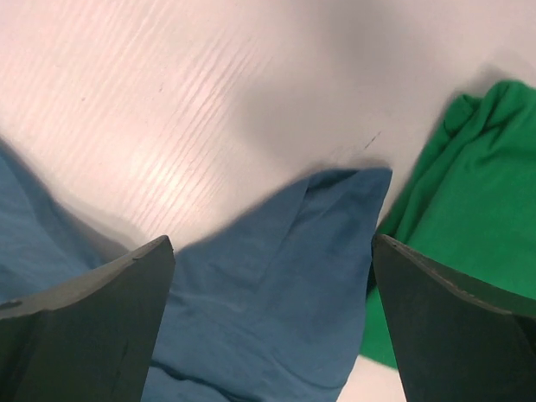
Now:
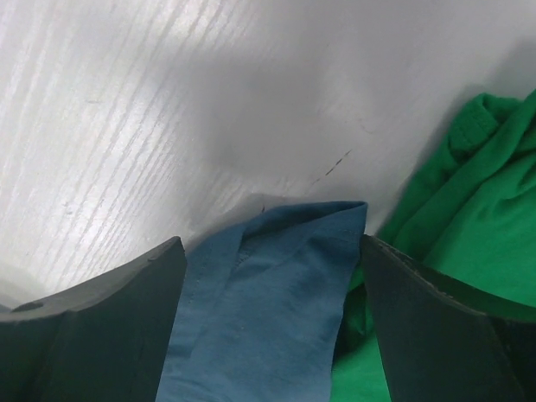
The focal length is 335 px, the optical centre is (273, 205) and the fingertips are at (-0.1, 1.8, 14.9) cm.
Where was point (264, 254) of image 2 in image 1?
[318, 205]
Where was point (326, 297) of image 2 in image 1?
[360, 241]
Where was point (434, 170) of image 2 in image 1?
[435, 145]
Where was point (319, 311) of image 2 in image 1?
[355, 253]
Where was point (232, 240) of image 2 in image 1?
[297, 191]
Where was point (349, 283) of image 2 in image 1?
[376, 229]
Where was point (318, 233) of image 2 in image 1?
[356, 190]
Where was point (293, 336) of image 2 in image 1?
[335, 277]
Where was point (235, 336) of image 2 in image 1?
[290, 280]
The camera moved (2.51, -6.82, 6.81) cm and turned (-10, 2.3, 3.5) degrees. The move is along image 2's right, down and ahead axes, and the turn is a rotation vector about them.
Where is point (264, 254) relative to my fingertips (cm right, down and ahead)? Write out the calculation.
Match in image 1: (318, 205)
Lens distortion: small
Corrected for the turn = (318, 205) rotated by (10, -2.3, -3.5) degrees = (303, 144)
Parallax in y = 144 - 254 = -110 px
Pixels from centre = 144 - 205 = -61 px
Depth = (focal length * move down - pixels from centre * move ahead) / parallax = (335 * (-6.82) - (-61) * 6.81) / (-110) = (-2284.7 - (-415.41)) / (-110) = -1869.29 / (-110) = 17.0 cm
Right of the camera = (x - centre x) * depth / focal length = (264 - 273) * 17.0 / 335 = -0.5 cm
Down from the camera = (y - centre y) * depth / focal length = (254 - 205) * 17.0 / 335 = 2.5 cm
From the fingertips = (right, down, depth) - fingertips = (-0.5, 2.5, 17.0) - (-0.1, 1.8, 14.9) = (-0.4, 0.7, 2.1) cm
Between the fingers? no
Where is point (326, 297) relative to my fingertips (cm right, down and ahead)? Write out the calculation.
Match in image 1: (360, 241)
Lens distortion: small
Corrected for the turn = (360, 241) rotated by (10, -2.3, -3.5) degrees = (346, 177)
Parallax in y = 177 - 297 = -120 px
Pixels from centre = 177 - 205 = -28 px
Depth = (focal length * move down - pixels from centre * move ahead) / parallax = (335 * (-6.82) - (-28) * 6.81) / (-120) = (-2284.7 - (-190.68)) / (-120) = -2094.02 / (-120) = 17.5 cm
Right of the camera = (x - centre x) * depth / focal length = (326 - 273) * 17.5 / 335 = 2.8 cm
Down from the camera = (y - centre y) * depth / focal length = (297 - 205) * 17.5 / 335 = 4.8 cm
From the fingertips = (right, down, depth) - fingertips = (2.8, 4.8, 17.5) - (-0.1, 1.8, 14.9) = (2.9, 3.0, 2.6) cm
Between the fingers? no
